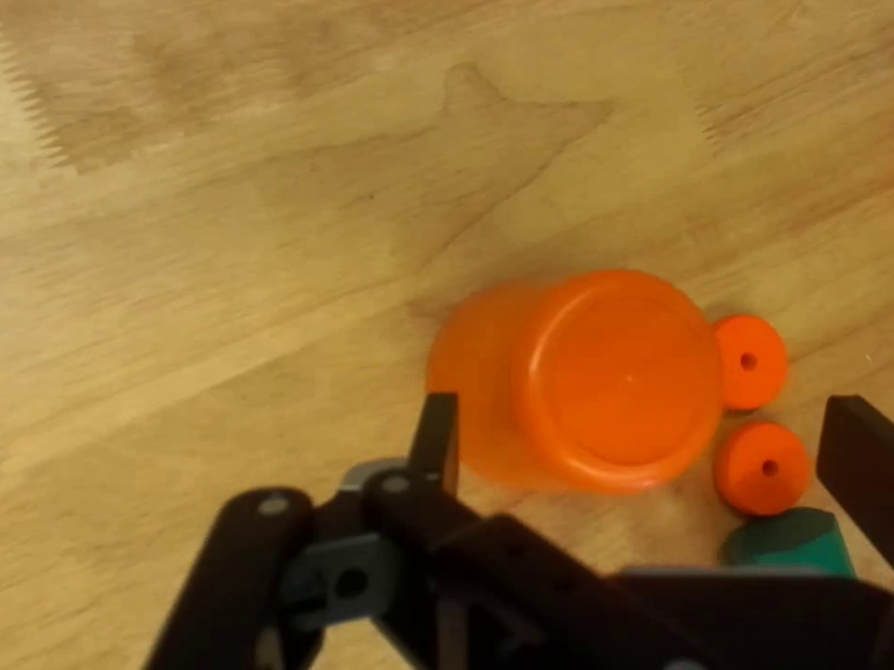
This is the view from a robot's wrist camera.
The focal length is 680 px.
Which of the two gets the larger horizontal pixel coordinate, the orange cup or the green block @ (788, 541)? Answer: The green block.
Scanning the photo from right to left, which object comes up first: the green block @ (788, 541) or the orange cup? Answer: The green block.
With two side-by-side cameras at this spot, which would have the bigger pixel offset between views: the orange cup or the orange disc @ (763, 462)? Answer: The orange cup.
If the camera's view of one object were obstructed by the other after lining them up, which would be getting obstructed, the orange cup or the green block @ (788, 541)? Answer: The green block.
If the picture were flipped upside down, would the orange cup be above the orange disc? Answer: No.
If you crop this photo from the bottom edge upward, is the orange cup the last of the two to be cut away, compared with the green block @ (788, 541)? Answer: Yes.
